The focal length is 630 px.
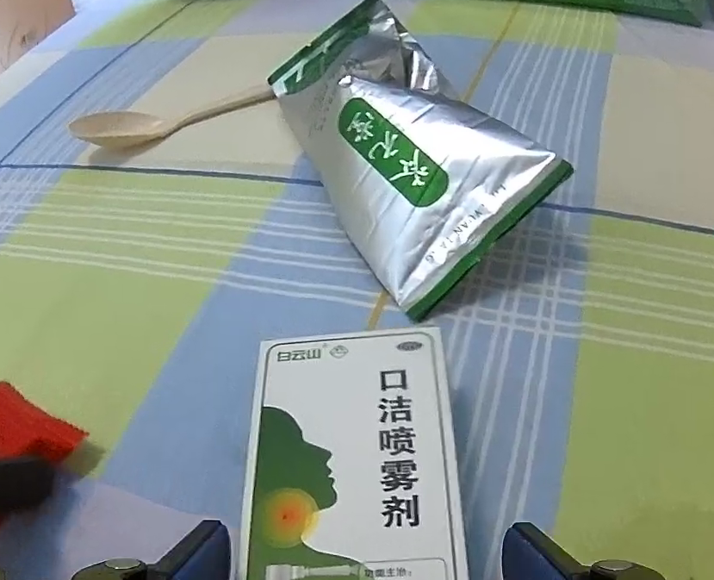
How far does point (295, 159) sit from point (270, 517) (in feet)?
0.72

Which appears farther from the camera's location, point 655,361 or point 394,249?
point 394,249

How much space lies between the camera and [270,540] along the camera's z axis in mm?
129

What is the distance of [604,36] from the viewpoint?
1.309ft

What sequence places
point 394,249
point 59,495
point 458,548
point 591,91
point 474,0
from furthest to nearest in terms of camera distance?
point 474,0 → point 591,91 → point 394,249 → point 59,495 → point 458,548

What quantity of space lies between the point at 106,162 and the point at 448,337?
0.771 feet

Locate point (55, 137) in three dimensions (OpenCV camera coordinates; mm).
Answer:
(-197, -106, 388)

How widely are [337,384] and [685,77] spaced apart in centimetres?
32.8

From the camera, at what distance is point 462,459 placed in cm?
19.1

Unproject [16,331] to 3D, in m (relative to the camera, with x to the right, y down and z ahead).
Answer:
(-0.152, 0.014, 0.260)

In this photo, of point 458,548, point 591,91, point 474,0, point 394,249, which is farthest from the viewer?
point 474,0

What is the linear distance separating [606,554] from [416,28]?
370 millimetres

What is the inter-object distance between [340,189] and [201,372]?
3.81 inches

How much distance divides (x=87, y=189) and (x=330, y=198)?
0.15m

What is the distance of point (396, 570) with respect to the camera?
0.397 feet

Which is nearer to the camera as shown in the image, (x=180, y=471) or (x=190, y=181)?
(x=180, y=471)

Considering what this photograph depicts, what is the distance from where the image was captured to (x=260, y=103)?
37.2 centimetres

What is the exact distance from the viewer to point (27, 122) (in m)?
0.41

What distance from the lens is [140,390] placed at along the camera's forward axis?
0.23 metres

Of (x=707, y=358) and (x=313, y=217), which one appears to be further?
(x=313, y=217)

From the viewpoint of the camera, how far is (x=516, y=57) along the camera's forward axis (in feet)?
1.25

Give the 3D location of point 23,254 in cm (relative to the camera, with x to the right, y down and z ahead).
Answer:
(-17.0, -2.3, 30.1)

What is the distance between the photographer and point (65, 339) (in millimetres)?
252
